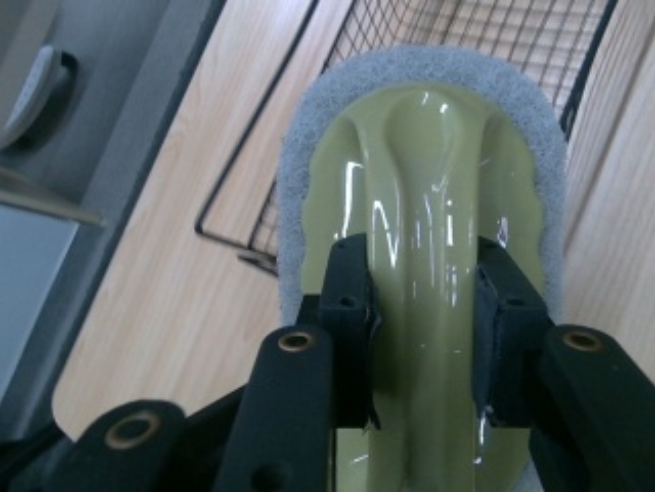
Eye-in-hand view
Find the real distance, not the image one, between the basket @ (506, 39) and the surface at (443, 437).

Straight-line distance, the basket @ (506, 39) to the surface at (443, 437): 29.8 cm.

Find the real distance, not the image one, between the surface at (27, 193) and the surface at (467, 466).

Straight-line distance, the surface at (27, 193) to the surface at (467, 466): 156.9 cm.

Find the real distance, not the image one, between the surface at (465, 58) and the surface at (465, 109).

Straight-line distance, the surface at (465, 58) to the surface at (465, 109): 3.1 cm.

